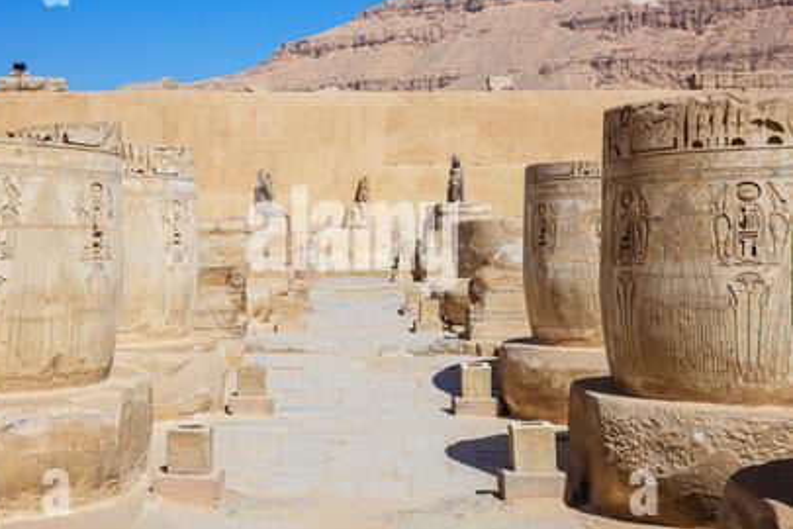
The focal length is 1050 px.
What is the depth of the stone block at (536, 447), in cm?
541.4
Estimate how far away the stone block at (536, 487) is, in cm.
532.4
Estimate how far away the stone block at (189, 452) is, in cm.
530.5
